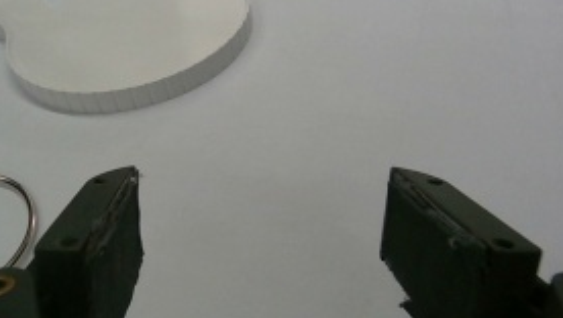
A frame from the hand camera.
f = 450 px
Which one is more in the foreground, pixel (211, 180) or pixel (233, 272)?
1: pixel (233, 272)
2: pixel (211, 180)
-> 1: pixel (233, 272)
Work out how much farther pixel (164, 1) lies from the camera than pixel (290, 298) does.
1: 13 centimetres
2: 57 centimetres
3: 117 centimetres
4: 28 centimetres
-> 1: 13 centimetres
i need the depth for pixel (182, 182)
1: 22 centimetres
2: 46 centimetres
-> 1: 22 centimetres
